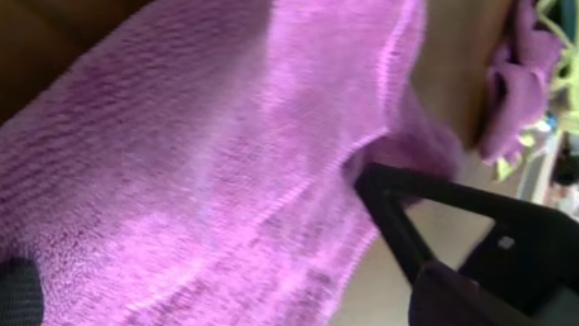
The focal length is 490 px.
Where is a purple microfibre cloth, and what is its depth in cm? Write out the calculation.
Pixel: (525, 57)
Edges: (497, 159), (537, 16)
Size in pixels = sqrt((537 - 497)^2 + (159 - 16)^2) = 148 px
Physical size: about 13.2 cm
Distance from the camera = focal length * physical size / size in pixels = 490 * 13.2 / 148 = 43.7 cm
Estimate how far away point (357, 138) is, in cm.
20.9
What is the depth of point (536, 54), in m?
0.411
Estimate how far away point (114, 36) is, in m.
0.111
